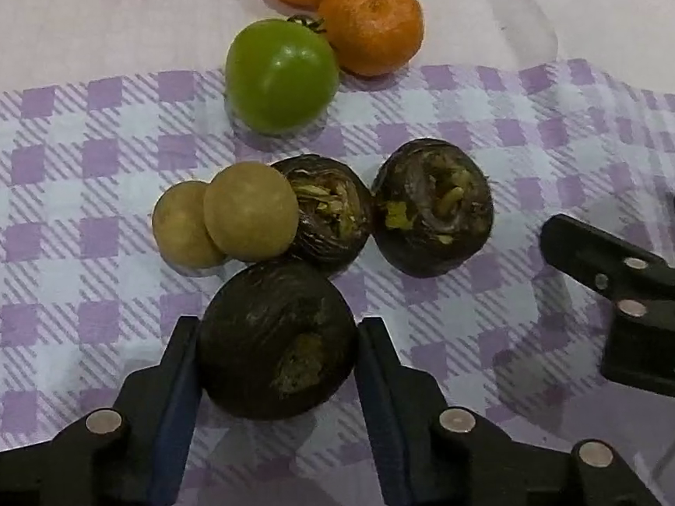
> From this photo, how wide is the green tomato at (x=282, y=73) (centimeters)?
3.4cm.
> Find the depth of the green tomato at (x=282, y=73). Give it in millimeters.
135mm.
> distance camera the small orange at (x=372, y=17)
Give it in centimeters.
15.1cm.
